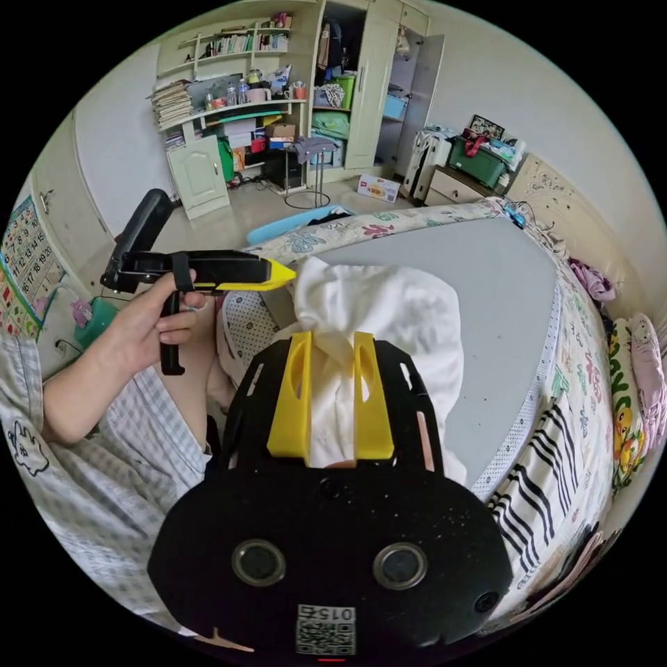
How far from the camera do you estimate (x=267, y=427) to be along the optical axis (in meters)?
0.066

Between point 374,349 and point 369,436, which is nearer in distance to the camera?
point 369,436

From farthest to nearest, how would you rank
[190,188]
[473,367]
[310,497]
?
[190,188], [473,367], [310,497]

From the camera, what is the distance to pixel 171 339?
0.177 metres

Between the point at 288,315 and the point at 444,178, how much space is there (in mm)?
2166

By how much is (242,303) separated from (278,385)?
0.945ft

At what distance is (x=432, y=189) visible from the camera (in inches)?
59.99

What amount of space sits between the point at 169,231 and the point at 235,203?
757mm

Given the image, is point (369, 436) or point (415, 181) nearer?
point (369, 436)

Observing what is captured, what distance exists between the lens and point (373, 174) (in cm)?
220.2

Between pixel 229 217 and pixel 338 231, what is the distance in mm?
1676

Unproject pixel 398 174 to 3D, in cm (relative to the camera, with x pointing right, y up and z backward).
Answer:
(100.0, 245.1, -223.2)

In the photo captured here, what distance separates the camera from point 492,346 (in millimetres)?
330

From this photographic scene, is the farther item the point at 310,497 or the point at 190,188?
the point at 190,188

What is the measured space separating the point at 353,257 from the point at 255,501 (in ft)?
1.437

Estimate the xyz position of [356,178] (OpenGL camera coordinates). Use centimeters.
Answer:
(33.7, 215.6, -212.7)

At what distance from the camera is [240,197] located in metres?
1.726

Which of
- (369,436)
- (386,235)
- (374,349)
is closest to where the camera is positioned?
(369,436)

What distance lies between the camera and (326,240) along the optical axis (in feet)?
1.416

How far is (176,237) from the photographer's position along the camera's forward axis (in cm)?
137.4

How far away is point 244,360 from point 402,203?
7.922ft

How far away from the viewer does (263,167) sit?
5.864 ft

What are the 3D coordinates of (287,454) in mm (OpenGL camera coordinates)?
(-15, -39, -58)
